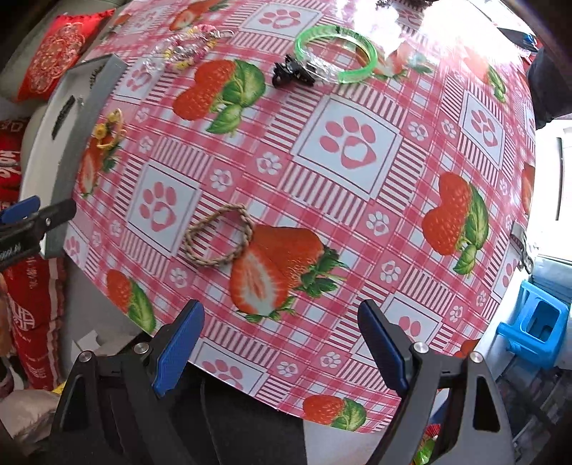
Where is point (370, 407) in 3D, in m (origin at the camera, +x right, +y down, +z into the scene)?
(0.100, 0.181, 0.178)

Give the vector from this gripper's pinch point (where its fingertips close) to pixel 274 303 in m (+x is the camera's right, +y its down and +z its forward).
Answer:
(-0.006, 0.013, 0.047)

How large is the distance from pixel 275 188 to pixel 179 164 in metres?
0.092

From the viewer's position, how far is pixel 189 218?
179 millimetres

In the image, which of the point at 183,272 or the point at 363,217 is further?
the point at 183,272

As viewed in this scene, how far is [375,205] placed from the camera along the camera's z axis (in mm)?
161

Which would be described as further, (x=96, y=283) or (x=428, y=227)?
(x=96, y=283)

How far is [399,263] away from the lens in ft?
0.533

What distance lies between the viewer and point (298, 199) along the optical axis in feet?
0.545

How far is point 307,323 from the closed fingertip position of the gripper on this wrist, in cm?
6.0

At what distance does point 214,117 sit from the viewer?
166 millimetres

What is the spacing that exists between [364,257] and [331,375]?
117mm

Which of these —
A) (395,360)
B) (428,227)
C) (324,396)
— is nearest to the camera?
(395,360)

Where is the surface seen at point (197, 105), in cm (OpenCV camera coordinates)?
(-7.8, -13.0, 16.7)

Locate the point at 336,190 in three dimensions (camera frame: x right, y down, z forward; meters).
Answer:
(0.043, -0.041, 0.162)

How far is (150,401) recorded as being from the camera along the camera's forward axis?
0.145 feet

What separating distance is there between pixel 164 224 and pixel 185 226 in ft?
0.075

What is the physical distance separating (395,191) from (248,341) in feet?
0.589

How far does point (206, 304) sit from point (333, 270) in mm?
114

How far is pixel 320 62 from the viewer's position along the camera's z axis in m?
0.138

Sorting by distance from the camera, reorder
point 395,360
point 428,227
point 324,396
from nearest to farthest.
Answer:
point 395,360
point 428,227
point 324,396

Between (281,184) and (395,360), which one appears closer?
(395,360)

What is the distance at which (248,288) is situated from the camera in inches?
6.97

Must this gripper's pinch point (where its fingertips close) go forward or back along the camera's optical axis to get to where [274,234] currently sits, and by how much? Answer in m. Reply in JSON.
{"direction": "forward", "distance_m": 0.042}

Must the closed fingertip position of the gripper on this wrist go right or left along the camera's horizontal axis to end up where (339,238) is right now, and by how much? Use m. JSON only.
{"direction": "right", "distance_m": 0.045}

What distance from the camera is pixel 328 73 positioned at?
14.4cm

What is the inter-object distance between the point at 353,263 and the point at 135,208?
0.210 m
